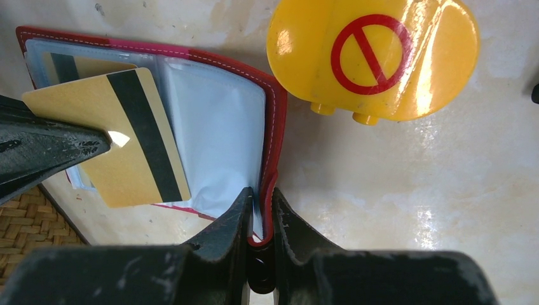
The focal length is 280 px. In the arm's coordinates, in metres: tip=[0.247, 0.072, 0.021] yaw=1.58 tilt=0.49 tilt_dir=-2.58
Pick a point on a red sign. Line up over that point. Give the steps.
Red sign: at (384, 20)
Going straight down, the gripper lands at: (267, 182)
Error right in the picture ≈ 0.045 m
Error up in the picture ≈ 0.084 m
Picture right, in the arm's axes = (cos(yaw), sin(yaw)) = (cos(1.58), sin(1.58)) = (-0.009, 1.000)
Picture up, in the arm's axes = (-sin(yaw), cos(yaw)) = (-1.000, -0.009)
Move = error right × picture right + error up × picture up = 0.045 × (-0.009, 1.000) + 0.084 × (-1.000, -0.009) = (-0.084, 0.044) m
Goal = tip + move = (0.247, 0.072) + (-0.084, 0.044) = (0.163, 0.116) m
Distance to move = √((-0.084)² + 0.044²) = 0.095 m
Lined up before the move (within 0.02 m)? 0.095 ≥ 0.02, so no
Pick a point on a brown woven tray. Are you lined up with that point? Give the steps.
Brown woven tray: at (34, 227)
Going straight down, the gripper lands at: (267, 182)
Error right in the picture ≈ -0.172 m
Error up in the picture ≈ -0.055 m
Picture right, in the arm's axes = (cos(yaw), sin(yaw)) = (cos(1.58), sin(1.58)) = (-0.009, 1.000)
Picture up, in the arm's axes = (-sin(yaw), cos(yaw)) = (-1.000, -0.009)
Move = error right × picture right + error up × picture up = -0.172 × (-0.009, 1.000) + (-0.055) × (-1.000, -0.009) = (0.057, -0.172) m
Goal = tip + move = (0.247, 0.072) + (0.057, -0.172) = (0.304, -0.100) m
Distance to move = √(0.057² + (-0.172)²) = 0.181 m
Lined up (within 0.02 m)? 0.181 ≥ 0.02, so no
